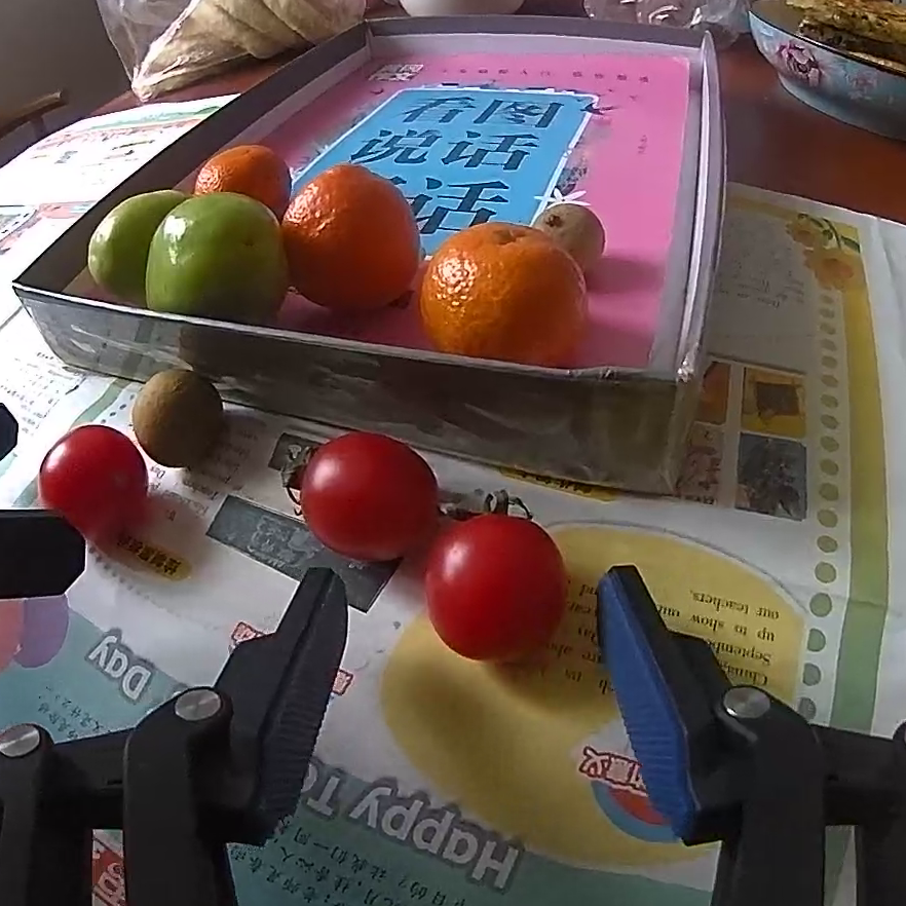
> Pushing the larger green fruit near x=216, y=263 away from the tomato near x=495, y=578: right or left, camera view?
Left.
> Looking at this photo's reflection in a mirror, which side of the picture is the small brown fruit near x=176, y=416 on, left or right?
Right.
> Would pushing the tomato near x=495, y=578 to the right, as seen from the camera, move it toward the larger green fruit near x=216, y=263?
No.
